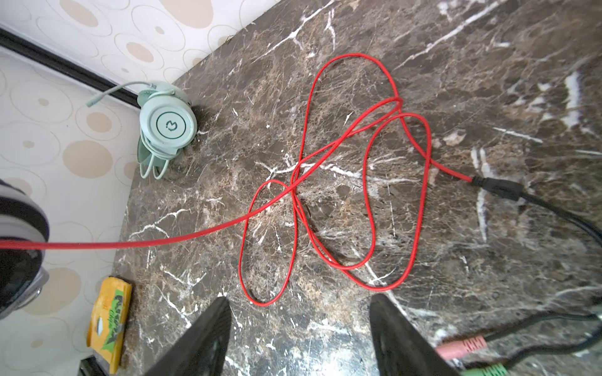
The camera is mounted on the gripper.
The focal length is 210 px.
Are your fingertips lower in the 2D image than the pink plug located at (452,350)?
no
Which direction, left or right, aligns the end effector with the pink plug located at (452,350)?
right
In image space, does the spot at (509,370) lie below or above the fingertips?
below
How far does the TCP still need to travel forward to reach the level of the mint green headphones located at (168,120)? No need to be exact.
about 0.37 m
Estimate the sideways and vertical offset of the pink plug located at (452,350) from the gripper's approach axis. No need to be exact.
0.11 m right; 0.08 m down
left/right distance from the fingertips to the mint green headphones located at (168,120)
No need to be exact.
0.26 m left
